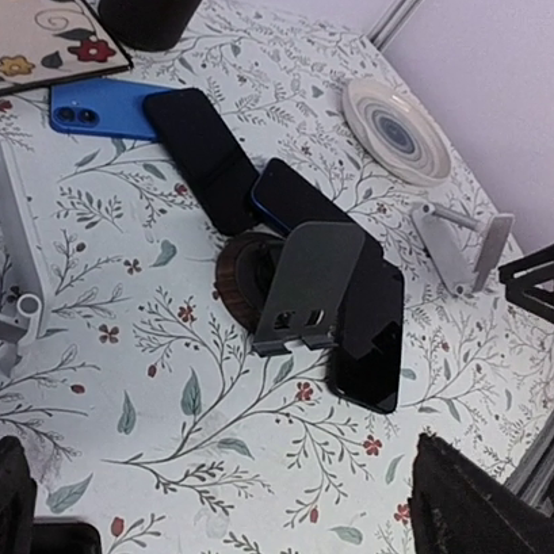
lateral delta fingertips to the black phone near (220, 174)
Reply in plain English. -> It comes to 0.2 centimetres to the left.
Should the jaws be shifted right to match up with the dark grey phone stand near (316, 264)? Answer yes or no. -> yes
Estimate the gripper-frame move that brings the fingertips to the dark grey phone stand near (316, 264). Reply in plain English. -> Go 6.3 centimetres to the right, 6.2 centimetres down and 20.4 centimetres forward.
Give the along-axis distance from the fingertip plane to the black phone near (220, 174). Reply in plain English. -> Around 31.0 centimetres to go.
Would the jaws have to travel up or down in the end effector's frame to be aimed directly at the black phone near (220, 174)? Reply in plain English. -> For pointing at the black phone near (220, 174), the required vertical shift in the gripper frame is down.
